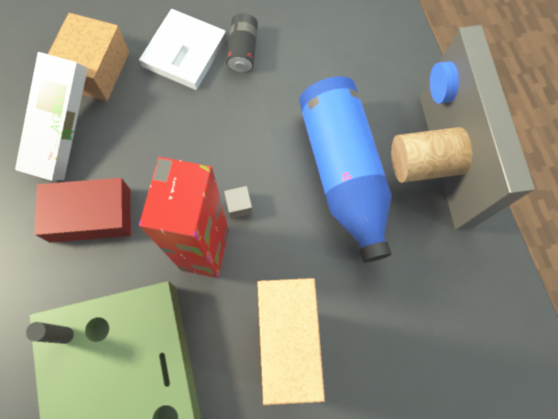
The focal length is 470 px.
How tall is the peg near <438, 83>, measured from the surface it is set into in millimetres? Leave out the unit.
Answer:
12
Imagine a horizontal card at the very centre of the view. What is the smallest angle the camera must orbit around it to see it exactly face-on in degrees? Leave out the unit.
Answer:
18
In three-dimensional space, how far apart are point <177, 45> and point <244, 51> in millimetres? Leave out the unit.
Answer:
87
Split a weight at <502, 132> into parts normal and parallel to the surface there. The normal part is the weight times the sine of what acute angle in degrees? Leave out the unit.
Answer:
90
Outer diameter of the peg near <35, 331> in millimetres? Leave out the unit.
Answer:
16
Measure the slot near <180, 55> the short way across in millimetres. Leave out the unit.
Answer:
11
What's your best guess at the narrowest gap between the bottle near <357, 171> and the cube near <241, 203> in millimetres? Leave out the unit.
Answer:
80
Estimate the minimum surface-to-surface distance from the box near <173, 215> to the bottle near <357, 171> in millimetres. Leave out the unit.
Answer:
109
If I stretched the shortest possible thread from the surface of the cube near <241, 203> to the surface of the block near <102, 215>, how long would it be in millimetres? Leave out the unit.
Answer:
108
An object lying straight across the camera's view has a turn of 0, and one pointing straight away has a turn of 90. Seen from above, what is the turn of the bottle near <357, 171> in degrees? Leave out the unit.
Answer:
76
